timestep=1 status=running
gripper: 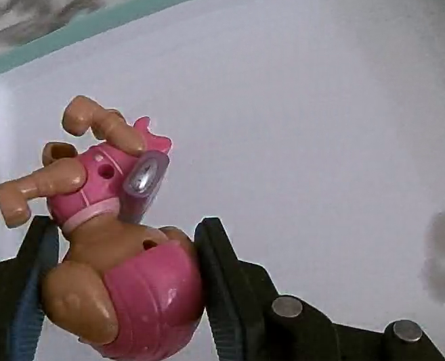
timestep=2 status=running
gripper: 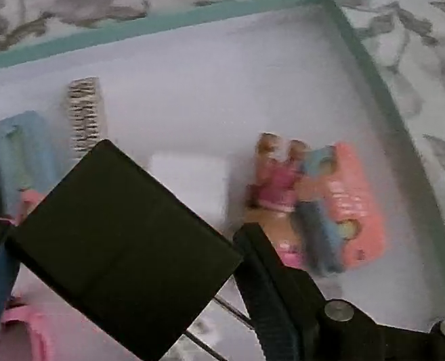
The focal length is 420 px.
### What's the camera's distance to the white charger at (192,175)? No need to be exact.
0.21m

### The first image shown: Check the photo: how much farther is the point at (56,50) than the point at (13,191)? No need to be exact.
0.12m

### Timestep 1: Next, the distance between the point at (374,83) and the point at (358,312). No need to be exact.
0.11m

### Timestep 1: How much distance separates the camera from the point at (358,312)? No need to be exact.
0.18m

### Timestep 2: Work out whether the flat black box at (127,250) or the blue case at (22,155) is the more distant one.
the blue case

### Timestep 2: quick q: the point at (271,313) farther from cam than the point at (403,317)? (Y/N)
N

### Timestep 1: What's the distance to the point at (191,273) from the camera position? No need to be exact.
0.10m

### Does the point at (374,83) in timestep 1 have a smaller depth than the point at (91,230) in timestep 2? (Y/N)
N

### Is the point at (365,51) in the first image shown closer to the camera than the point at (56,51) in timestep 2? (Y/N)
Y

